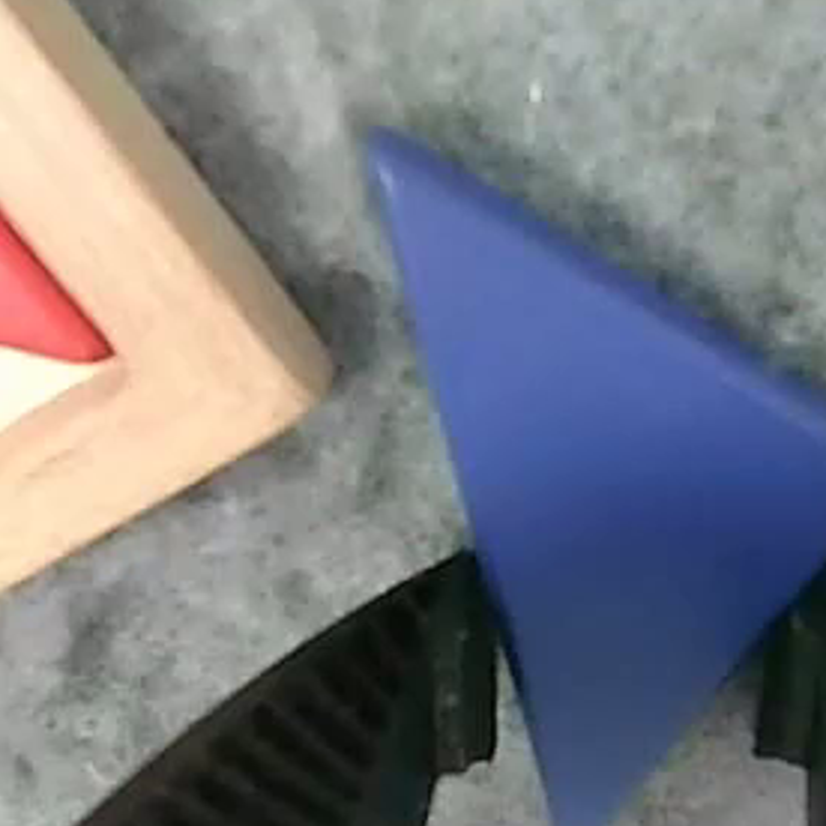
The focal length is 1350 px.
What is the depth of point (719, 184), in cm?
10.5
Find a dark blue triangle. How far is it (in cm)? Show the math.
Position in the image: (618, 453)
Edge pixels: (465, 496), (822, 395)
Apparent span = √((822 − 465)² + (496 − 395)²) = 371 px
True span ≈ 2.8 cm
Distance = focal length × true span / apparent span = 1350 × 2.8 / 371 = 10.2 cm
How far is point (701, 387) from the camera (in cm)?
9.9
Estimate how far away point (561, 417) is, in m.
0.101
